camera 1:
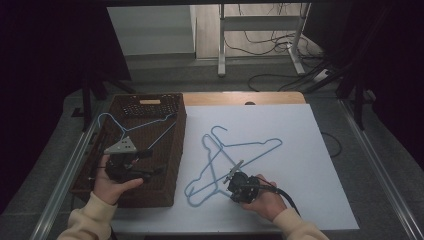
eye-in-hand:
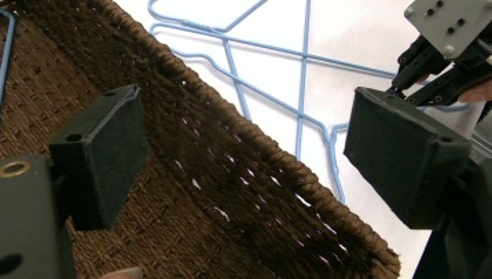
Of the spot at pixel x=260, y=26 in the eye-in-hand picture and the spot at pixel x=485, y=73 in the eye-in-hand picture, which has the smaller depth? the spot at pixel x=485, y=73 in the eye-in-hand picture
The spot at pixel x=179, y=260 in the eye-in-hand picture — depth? approximately 21.0 cm
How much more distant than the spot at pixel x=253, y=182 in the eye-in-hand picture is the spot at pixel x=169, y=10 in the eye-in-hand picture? approximately 19.1 cm
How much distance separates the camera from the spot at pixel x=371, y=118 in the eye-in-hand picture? approximately 10.2 cm
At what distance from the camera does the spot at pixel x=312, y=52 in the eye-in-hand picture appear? approximately 37.0 cm
